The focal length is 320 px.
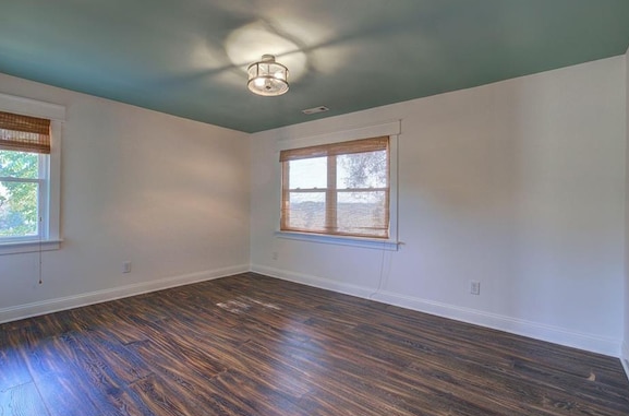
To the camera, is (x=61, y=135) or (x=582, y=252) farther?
(x=61, y=135)

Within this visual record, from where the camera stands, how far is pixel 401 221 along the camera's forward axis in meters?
3.76

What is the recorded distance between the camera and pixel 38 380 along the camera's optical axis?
6.90ft

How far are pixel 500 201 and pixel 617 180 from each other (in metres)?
0.82

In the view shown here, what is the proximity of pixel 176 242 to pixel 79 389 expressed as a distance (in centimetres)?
257

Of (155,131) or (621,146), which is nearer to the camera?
(621,146)

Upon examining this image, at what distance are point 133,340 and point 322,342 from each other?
166 cm

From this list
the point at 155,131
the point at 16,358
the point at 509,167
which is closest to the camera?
the point at 16,358

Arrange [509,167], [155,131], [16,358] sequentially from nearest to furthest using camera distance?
[16,358] → [509,167] → [155,131]

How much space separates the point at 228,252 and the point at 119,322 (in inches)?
83.9

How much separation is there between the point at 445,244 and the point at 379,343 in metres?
1.33

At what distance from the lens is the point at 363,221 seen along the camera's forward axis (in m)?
4.11

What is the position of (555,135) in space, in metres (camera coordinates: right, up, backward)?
(2.12, 0.64, -2.85)

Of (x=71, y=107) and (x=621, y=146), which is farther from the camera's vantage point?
(x=71, y=107)

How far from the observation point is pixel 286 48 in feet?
7.99

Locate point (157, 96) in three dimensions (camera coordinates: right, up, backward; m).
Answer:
(-1.81, 1.28, -3.57)

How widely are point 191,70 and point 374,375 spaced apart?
296 cm

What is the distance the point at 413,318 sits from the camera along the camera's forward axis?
340 centimetres

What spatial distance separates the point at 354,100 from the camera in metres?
3.71

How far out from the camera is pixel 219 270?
5.00m

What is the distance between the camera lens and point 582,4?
6.32ft

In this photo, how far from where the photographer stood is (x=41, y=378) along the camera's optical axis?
2.13 meters

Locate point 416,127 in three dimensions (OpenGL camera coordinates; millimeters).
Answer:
(1167, 924, -3645)
